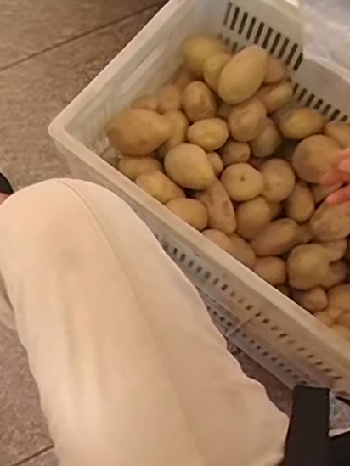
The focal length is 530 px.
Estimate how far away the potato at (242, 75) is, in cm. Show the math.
Edge pixels: (264, 49), (222, 100)
Physical span ≈ 8.1 cm
Span in the image = √((264 - 222)² + (100 - 49)²) = 66 px
Distance = focal length · physical span / span in the image = 530 · 8.1 / 66 = 65.0 cm
